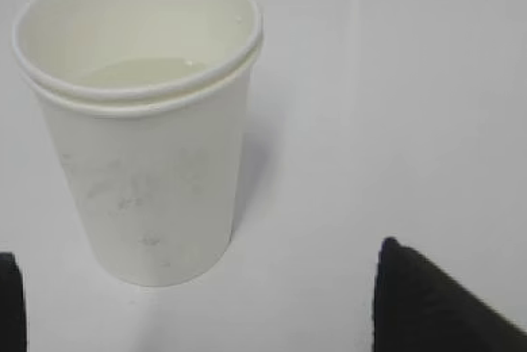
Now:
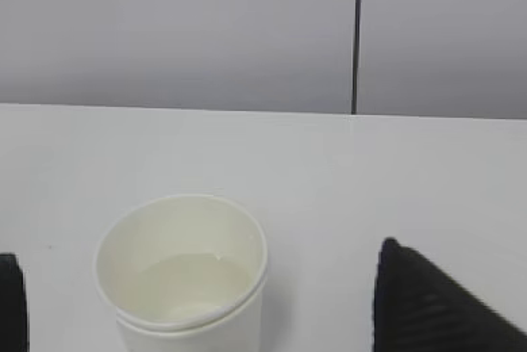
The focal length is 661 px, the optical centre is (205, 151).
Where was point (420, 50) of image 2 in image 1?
out of view
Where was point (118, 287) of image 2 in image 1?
[49, 75]
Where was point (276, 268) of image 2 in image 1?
[259, 116]
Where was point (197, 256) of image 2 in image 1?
[162, 59]
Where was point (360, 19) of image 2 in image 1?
out of view
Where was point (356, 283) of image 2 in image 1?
[357, 134]
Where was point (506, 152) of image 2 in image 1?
out of view
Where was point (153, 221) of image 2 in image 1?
out of view
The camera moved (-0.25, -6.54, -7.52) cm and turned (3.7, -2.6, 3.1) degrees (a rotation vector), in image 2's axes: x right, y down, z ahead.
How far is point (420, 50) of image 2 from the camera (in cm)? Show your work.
In image 1: out of view, so can't triangulate
Depth by eye ≈ 50.4 cm
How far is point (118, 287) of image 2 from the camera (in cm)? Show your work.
In image 1: (49, 75)
Lens distortion: small
With the camera's turn undone = (49, 75) rotated by (-3.7, 2.6, -3.1) degrees = (78, 126)
Shift in y = 126 − 287 = -161 px
Pixels from centre = 126 − 151 = -25 px
Depth = (focal length × move down − pixels from centre × move ahead) / shift = (661 × (-6.54) − (-25) × (-7.52)) / (-161) = (-4322.94 − 188) / (-161) = -4510.94 / (-161) = 28.0 cm
